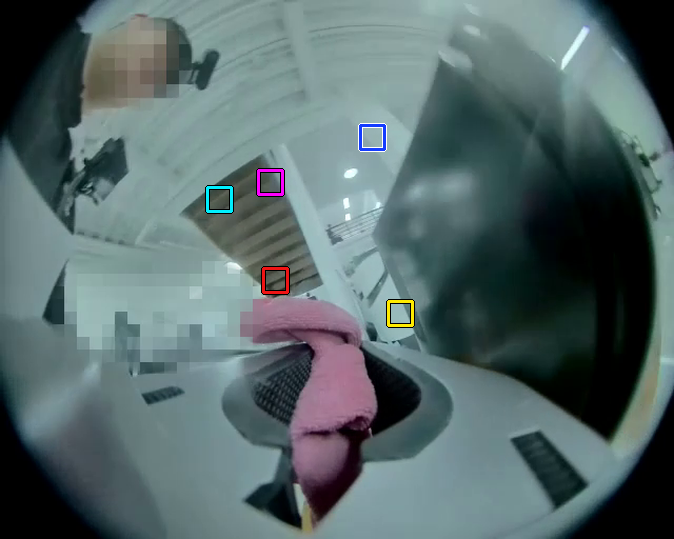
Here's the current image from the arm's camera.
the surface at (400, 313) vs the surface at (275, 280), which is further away the surface at (275, 280)
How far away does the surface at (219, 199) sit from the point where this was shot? 1.68 m
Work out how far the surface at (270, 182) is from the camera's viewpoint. 1.82 m
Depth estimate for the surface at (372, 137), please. 1.17 m
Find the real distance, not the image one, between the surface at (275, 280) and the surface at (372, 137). 2.68 m
